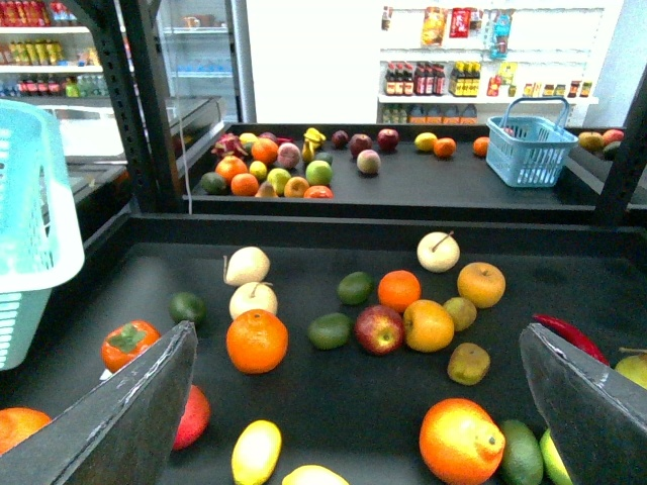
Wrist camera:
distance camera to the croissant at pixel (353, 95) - no croissant visible
point (351, 333) compared to point (430, 412), nearer - point (430, 412)
the black shelf at pixel (334, 399) / point (577, 469) distance - 0.562 m
lemon pixel - (256, 453)
red apple pixel - (379, 329)
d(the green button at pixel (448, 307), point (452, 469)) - not in view
depth order point (131, 147) vs the persimmon at pixel (129, 344) - farther - point (131, 147)
